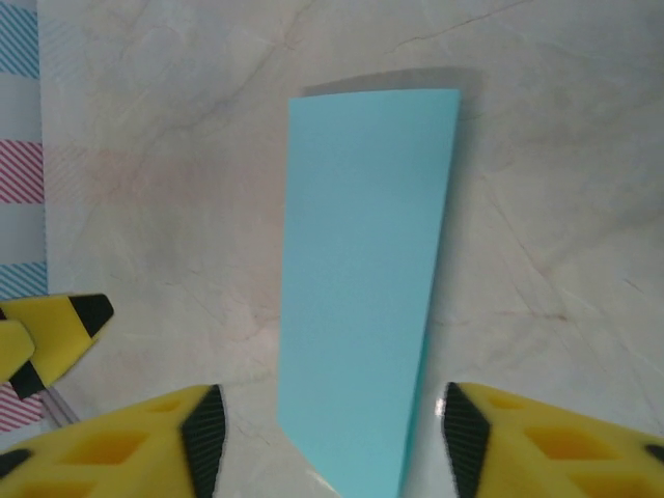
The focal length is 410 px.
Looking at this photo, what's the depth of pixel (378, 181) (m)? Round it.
It's 0.19 m away.
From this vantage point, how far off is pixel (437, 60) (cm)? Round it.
Around 16 cm.
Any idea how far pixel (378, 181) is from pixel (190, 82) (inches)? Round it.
Somewhere around 7 in.
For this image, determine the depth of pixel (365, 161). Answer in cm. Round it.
19 cm.
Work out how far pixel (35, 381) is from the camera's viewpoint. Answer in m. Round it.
Depth: 0.24 m.
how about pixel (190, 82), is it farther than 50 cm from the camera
No
